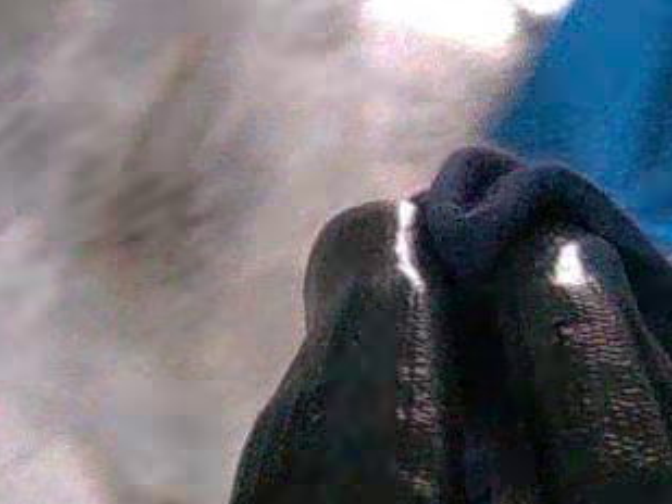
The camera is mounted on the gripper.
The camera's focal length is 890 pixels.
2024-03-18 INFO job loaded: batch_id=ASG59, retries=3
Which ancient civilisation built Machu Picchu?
Machu Picchu was built by the Inca.
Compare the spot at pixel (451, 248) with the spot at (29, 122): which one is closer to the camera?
spot at pixel (451, 248)
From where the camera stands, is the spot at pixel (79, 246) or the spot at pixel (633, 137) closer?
spot at pixel (633, 137)
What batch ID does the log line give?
The batch ID is ASG59.
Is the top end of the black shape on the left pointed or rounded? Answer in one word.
Rounded
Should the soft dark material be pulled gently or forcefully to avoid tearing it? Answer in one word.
Gently
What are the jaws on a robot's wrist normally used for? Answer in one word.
Gripping
